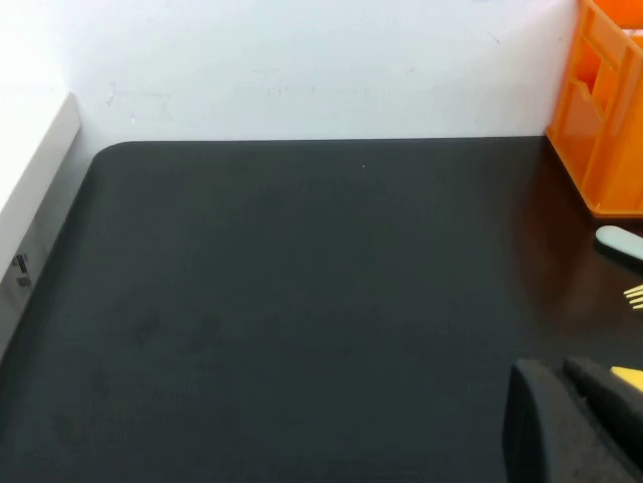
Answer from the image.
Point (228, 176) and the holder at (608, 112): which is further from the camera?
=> point (228, 176)
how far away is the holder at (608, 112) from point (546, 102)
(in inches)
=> 5.1 inches
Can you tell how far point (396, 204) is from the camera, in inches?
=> 19.7 inches
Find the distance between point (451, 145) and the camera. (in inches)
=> 22.6 inches
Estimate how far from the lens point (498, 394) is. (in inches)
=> 14.1 inches
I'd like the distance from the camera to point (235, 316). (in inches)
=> 15.9 inches
